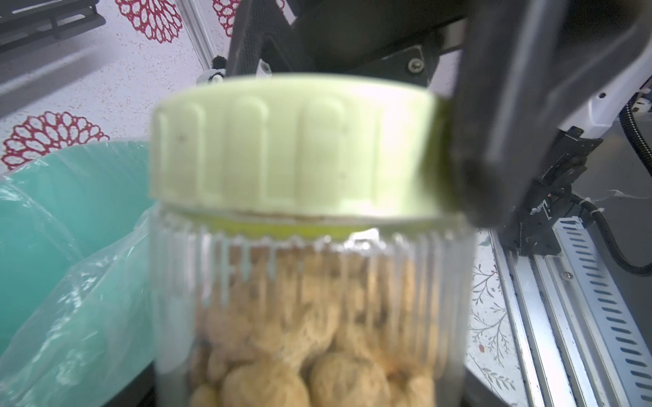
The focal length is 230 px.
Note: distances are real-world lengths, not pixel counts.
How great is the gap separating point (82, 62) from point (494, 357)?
32.50 inches

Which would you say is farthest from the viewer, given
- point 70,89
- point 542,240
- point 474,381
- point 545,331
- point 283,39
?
point 70,89

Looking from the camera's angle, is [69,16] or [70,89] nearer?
[69,16]

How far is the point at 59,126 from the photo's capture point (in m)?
0.42

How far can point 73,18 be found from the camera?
37.6 centimetres

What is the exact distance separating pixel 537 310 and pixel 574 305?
4.7 cm

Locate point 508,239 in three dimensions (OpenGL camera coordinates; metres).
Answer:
(0.320, -0.058, -0.367)

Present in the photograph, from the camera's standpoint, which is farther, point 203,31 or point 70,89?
point 203,31

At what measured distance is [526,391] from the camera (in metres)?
0.26

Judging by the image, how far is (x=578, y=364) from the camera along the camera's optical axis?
0.27 metres

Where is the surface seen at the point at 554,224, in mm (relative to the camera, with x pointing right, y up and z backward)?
(394, -35, -367)

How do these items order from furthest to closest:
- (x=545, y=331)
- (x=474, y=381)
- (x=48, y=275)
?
1. (x=545, y=331)
2. (x=48, y=275)
3. (x=474, y=381)

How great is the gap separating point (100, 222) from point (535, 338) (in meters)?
0.55

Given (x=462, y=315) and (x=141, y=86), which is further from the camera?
(x=141, y=86)

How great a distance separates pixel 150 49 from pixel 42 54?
22.2 centimetres

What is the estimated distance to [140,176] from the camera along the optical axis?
10.02 inches

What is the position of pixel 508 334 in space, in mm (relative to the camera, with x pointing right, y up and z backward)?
(256, -161, -293)

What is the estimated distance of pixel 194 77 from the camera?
2.299 feet

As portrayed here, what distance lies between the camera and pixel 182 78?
0.66 meters

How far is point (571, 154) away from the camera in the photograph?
309mm

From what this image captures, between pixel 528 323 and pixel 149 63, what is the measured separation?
0.88 metres

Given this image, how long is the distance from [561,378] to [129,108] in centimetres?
86.0

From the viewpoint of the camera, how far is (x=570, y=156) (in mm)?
310
